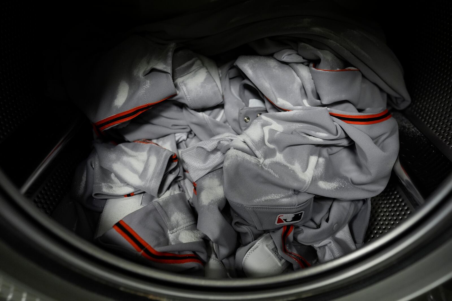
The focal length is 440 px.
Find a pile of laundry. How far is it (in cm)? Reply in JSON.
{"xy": [239, 151], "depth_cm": 51.5}
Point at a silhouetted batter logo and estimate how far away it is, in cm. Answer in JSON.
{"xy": [289, 218], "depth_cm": 50.8}
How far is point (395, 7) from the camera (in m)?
0.607
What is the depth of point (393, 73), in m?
0.555
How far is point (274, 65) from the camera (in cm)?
56.0
